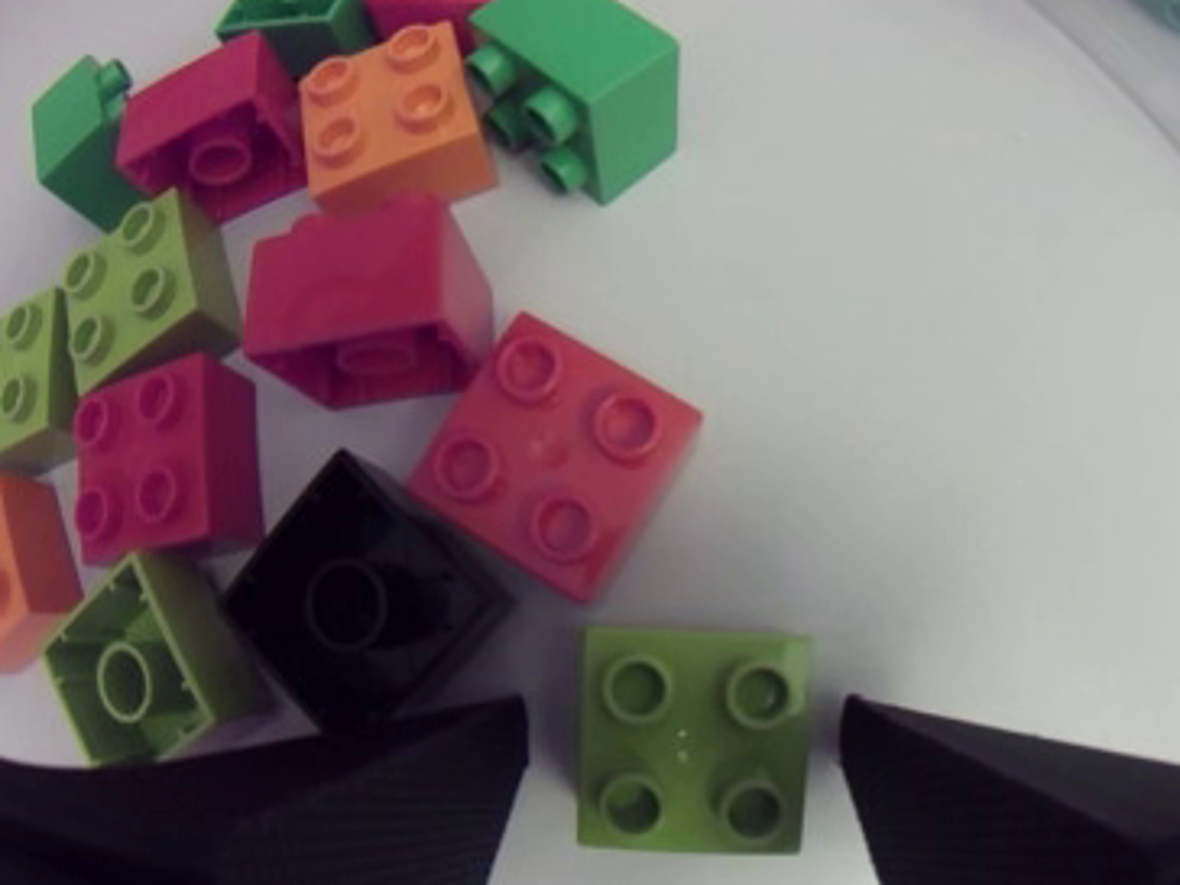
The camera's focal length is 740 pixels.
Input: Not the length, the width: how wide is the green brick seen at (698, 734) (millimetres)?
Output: 31 millimetres
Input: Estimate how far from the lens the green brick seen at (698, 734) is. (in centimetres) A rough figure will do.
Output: 10 centimetres
